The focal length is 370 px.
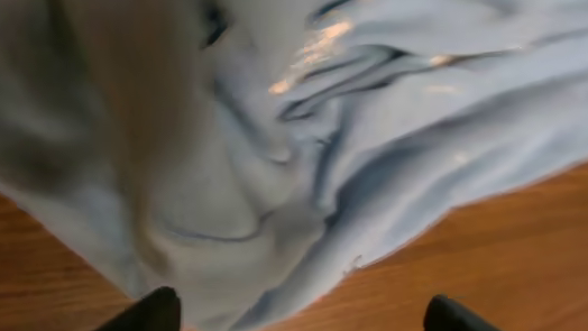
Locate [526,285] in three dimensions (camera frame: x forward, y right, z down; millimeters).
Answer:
(259, 172, 89)

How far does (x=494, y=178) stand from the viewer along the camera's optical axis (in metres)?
0.203

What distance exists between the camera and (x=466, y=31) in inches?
6.18

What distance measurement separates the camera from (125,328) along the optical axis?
70 mm

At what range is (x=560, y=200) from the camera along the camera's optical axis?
9.35 inches

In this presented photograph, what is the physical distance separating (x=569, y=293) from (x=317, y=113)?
0.928ft

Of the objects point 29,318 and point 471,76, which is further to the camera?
point 471,76

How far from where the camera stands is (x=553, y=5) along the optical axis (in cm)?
17.3

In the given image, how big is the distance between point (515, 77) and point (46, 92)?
20.6cm

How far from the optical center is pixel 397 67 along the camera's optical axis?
0.154 m

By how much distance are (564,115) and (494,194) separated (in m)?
0.061

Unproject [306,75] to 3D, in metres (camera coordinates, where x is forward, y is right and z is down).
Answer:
(0.151, 0.005, -0.037)

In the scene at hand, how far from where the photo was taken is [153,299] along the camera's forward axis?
0.271 ft

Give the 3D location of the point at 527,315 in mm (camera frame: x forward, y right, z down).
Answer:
(275, 184, 119)

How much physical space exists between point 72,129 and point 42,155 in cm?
1.3

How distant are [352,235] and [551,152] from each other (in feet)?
0.451

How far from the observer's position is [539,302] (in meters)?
0.273

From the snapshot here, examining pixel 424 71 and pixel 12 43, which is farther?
pixel 424 71

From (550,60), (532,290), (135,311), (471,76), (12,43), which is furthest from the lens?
(532,290)

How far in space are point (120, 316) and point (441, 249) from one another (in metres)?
0.187

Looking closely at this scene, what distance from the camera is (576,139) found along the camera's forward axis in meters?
0.217

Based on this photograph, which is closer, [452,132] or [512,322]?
[452,132]

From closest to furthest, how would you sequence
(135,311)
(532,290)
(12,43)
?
(135,311), (12,43), (532,290)
